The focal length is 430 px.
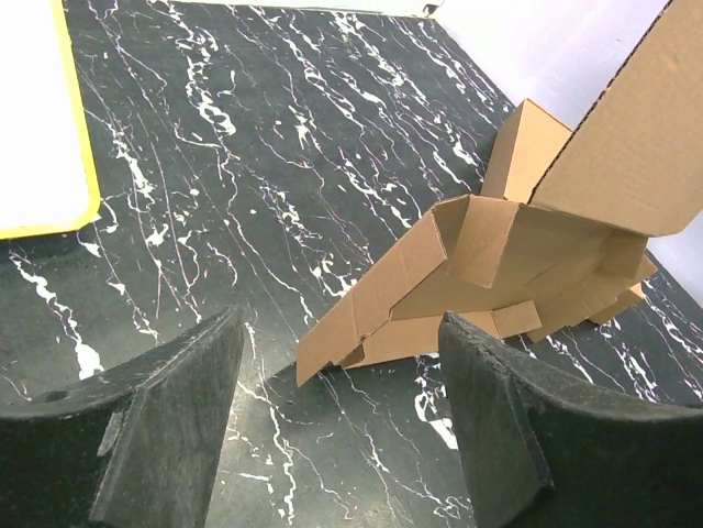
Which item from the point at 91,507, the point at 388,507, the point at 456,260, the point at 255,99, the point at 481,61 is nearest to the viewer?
the point at 91,507

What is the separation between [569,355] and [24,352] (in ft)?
1.504

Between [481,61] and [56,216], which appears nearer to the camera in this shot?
[56,216]

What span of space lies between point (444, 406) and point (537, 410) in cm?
28.3

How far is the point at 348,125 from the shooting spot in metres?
0.487

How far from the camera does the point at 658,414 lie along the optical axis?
0.202ft

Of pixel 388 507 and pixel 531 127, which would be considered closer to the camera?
pixel 388 507

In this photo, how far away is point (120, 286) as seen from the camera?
11.03 inches

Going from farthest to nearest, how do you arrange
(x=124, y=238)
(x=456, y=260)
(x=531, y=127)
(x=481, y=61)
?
(x=481, y=61), (x=531, y=127), (x=124, y=238), (x=456, y=260)

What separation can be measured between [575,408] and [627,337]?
536 millimetres

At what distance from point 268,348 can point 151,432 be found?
22.4cm

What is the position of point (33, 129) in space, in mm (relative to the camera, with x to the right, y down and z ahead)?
(-182, -81, 249)

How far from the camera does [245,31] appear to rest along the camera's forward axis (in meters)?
0.500

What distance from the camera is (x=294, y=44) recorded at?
53.1cm

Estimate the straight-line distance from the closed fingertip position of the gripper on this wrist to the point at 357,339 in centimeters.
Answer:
7.5

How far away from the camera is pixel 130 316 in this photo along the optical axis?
0.273 m

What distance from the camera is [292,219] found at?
1.233 ft

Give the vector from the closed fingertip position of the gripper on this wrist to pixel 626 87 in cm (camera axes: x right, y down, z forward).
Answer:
(11.4, -9.0, 2.0)

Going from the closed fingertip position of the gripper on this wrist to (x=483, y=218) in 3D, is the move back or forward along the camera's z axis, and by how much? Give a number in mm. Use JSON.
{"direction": "forward", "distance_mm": 48}

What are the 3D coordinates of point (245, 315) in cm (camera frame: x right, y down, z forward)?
(-7.0, 3.4, 30.8)

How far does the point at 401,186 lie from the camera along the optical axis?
46.8 cm

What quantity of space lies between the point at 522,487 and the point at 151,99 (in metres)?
0.410

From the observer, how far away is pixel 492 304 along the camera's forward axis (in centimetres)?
38.2

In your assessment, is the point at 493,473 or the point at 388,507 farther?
the point at 388,507

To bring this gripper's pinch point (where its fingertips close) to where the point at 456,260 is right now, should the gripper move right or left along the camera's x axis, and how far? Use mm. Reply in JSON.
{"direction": "right", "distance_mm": 57}

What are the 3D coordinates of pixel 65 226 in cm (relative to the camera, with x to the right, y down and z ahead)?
(-16.9, -2.5, 26.0)

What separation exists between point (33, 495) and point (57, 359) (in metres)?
0.226
